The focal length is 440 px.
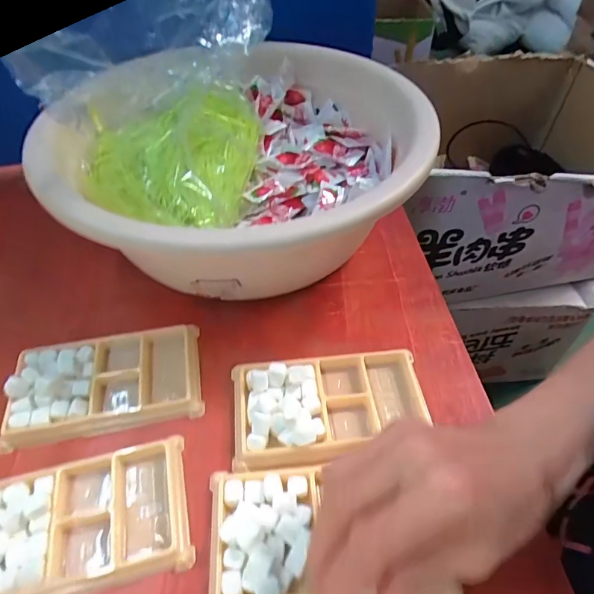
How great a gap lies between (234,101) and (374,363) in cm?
28.4

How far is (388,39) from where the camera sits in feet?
5.30

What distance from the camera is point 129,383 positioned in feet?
1.09

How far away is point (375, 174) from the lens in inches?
15.67

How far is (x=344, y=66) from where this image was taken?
0.47 m

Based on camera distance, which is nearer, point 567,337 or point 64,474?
point 64,474

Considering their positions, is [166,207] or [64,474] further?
[166,207]

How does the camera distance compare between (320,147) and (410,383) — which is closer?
(410,383)

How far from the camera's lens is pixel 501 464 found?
8.24 inches

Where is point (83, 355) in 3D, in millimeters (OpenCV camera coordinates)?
(-161, 44, 331)

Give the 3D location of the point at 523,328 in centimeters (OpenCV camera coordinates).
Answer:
(47.9, 6.7, 92.5)

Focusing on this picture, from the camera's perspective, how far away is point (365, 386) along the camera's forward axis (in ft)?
1.08

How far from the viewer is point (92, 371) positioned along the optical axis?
323mm

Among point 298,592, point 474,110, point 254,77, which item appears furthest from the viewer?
point 474,110

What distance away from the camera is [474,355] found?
987 millimetres

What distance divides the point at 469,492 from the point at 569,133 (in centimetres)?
107.0

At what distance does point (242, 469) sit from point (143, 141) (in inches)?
10.86

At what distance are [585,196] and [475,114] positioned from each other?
1.721ft

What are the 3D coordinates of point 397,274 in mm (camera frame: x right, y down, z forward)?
(94, -21, 408)

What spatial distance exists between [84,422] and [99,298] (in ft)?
0.39

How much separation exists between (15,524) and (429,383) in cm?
28.0

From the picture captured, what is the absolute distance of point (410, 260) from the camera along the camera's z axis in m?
0.41

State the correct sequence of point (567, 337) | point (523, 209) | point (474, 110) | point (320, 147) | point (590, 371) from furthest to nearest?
point (474, 110) > point (567, 337) > point (523, 209) > point (320, 147) > point (590, 371)
